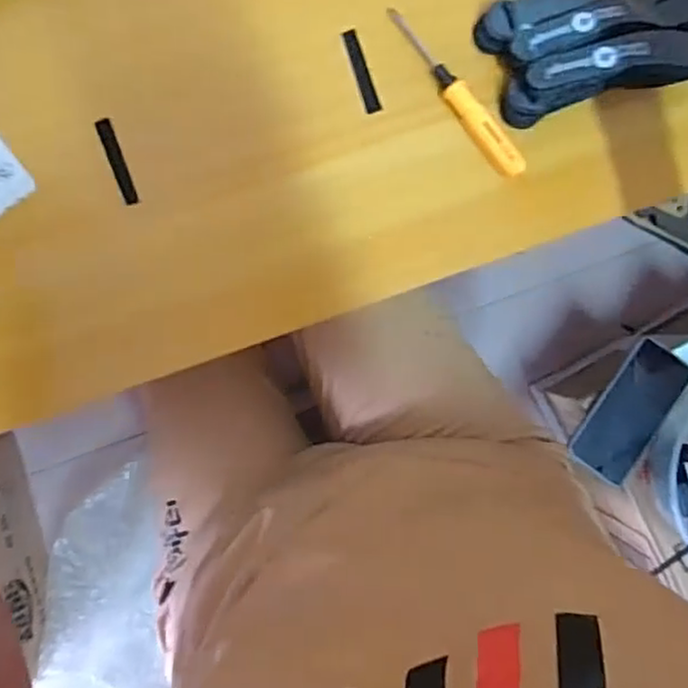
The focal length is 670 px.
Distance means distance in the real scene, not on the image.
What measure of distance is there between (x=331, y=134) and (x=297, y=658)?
0.986 feet

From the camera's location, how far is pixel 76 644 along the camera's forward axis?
810mm

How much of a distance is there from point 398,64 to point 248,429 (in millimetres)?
287

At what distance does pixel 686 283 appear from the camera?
3.097 feet

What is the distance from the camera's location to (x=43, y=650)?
792mm

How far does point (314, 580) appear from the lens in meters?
0.33

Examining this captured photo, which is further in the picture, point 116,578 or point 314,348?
point 116,578

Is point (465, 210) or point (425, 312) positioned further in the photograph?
point (425, 312)

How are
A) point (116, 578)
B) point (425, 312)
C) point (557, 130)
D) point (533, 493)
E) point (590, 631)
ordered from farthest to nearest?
point (116, 578)
point (425, 312)
point (557, 130)
point (533, 493)
point (590, 631)

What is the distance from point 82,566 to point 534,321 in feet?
2.30

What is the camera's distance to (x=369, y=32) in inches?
16.32

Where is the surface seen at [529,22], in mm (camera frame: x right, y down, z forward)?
(113, -197, 399)

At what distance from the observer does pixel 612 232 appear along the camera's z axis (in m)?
0.96

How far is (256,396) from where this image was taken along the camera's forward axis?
52.6 cm

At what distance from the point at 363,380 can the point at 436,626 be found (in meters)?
0.25

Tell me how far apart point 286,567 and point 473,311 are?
70.7 cm

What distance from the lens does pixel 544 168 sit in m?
0.41

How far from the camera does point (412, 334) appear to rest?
1.582 feet

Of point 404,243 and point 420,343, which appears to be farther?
point 420,343

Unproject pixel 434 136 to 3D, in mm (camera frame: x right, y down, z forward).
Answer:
(58, -132, 417)

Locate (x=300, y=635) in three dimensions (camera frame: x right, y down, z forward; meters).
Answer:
(-0.018, 0.122, 0.287)

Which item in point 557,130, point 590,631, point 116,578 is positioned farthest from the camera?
point 116,578

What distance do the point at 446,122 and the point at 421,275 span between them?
9.8cm
